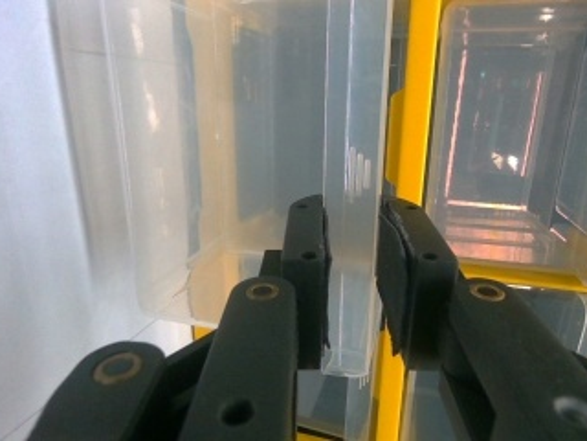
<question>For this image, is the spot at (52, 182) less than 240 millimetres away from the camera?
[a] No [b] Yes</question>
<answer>[b]</answer>
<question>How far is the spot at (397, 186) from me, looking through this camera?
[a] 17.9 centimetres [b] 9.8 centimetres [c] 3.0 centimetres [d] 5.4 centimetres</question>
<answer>[a]</answer>
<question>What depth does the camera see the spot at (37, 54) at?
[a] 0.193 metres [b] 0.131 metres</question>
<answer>[b]</answer>
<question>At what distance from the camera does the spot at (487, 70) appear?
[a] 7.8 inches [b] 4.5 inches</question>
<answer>[a]</answer>
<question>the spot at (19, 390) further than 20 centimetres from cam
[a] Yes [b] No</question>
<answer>[b]</answer>
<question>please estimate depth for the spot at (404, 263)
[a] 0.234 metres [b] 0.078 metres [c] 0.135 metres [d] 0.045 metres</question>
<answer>[b]</answer>
